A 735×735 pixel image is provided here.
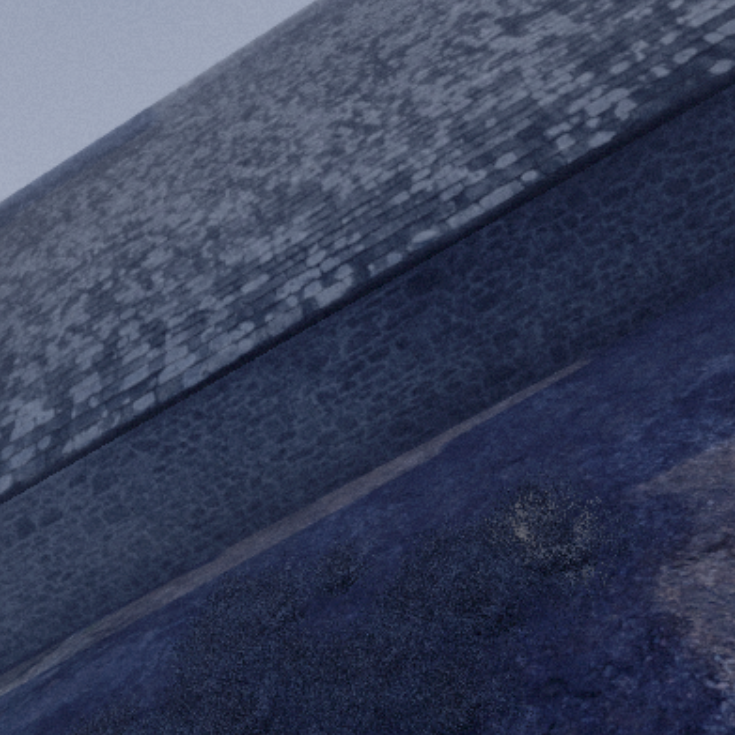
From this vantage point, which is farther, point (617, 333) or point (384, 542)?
point (617, 333)

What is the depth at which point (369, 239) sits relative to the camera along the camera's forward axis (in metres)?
10.1

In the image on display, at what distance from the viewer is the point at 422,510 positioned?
8002 millimetres

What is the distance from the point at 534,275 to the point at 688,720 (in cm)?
728

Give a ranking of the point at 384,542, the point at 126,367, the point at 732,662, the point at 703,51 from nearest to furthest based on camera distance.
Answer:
the point at 732,662
the point at 384,542
the point at 703,51
the point at 126,367

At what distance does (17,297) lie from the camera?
44.2 feet

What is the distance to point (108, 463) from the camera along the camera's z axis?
1062 cm

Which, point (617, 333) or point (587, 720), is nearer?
point (587, 720)

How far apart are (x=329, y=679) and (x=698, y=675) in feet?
9.63

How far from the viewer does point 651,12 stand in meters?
10.2

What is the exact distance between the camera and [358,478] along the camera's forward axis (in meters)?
10.5

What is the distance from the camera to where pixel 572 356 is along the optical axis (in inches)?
394

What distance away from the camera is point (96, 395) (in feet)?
35.7

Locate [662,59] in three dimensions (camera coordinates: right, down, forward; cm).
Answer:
(470, -491, 956)

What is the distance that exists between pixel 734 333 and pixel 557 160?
3682 mm

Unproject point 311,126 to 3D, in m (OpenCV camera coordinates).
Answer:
(-1.14, -4.91, 12.38)

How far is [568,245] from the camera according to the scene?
9649 mm

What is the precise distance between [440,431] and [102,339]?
6.66m

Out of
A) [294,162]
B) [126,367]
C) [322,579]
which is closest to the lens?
[322,579]

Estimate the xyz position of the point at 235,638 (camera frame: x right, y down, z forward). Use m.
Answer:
(-1.44, 2.97, 6.58)

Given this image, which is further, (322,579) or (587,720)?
(322,579)

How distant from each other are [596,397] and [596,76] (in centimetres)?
552

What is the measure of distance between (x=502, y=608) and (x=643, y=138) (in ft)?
25.4
